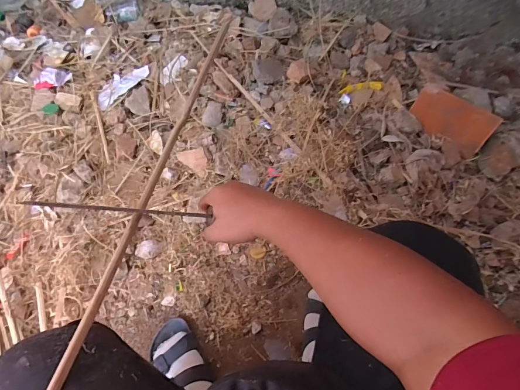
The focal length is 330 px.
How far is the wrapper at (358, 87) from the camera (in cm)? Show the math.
Endpoints: (340, 90), (383, 85)
True size ~ 12.9 cm
Size in pixels = sqrt((383 - 340)**2 + (90 - 85)**2) = 43 px
Depth = focal length * true size / size in pixels = 330 * 12.9 / 43 = 99.0 cm
